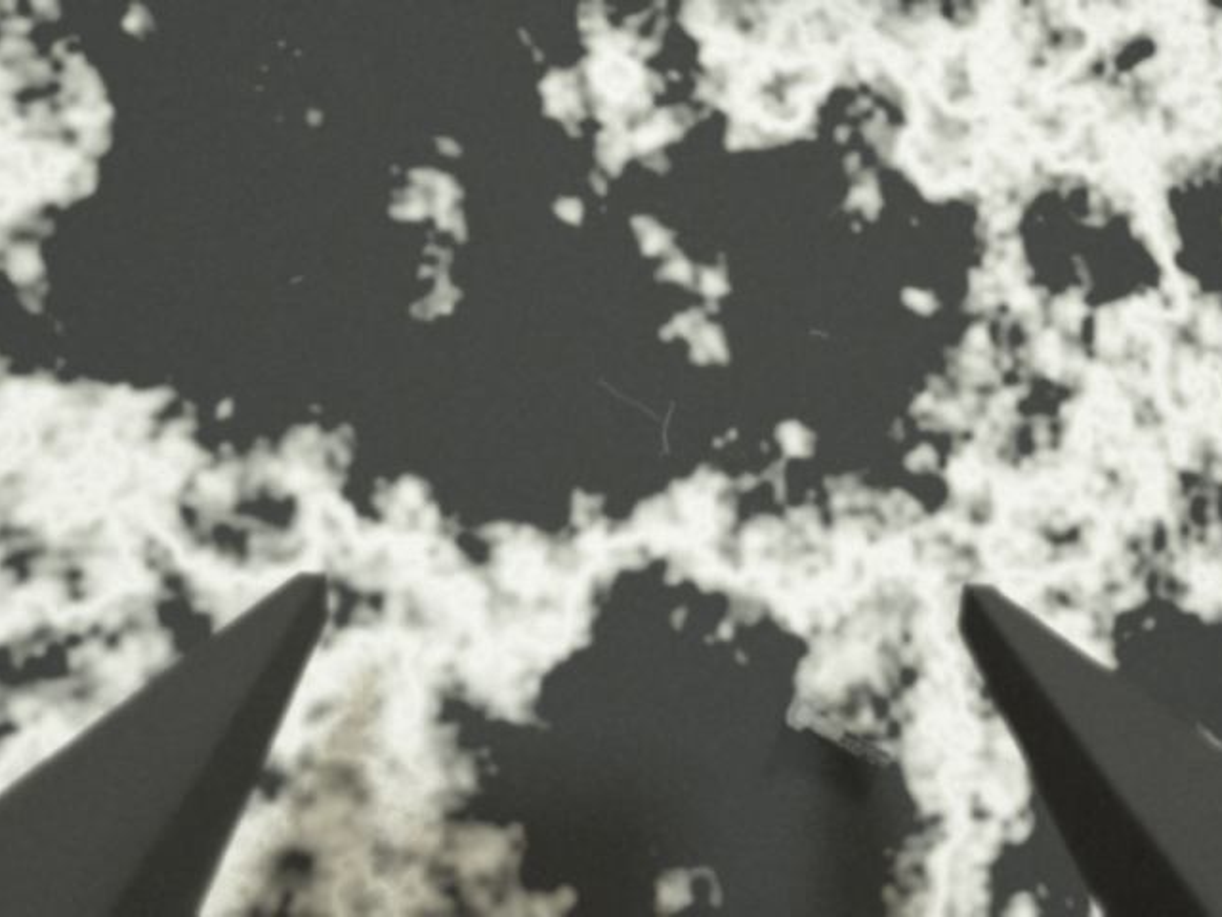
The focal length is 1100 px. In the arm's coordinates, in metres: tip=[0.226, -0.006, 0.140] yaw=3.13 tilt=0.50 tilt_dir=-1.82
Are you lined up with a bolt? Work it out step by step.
Bolt: pixel (835, 732)
Where the gripper would land: (586, 592)
Gap right in the picture ~ 0.042 m
Gap up in the picture ~ -0.023 m
Picture right, in the arm's axes = (cos(yaw), sin(yaw)) = (cos(3.13), sin(3.13)) = (-1.000, 0.012)
Picture up, in the arm's axes = (-sin(yaw), cos(yaw)) = (-0.012, -1.000)
Move = gap right * picture right + gap up * picture up = 0.042 * (-1.000, 0.012) + (-0.023) * (-0.012, -1.000) = (-0.042, 0.024) m
Goal = tip + move = (0.226, -0.006) + (-0.042, 0.024) = (0.184, 0.018) m
Distance to move = sqrt((-0.042)**2 + 0.024**2) = 0.048 m
Lined up (within 0.02 m)? 0.048 >= 0.02, so no
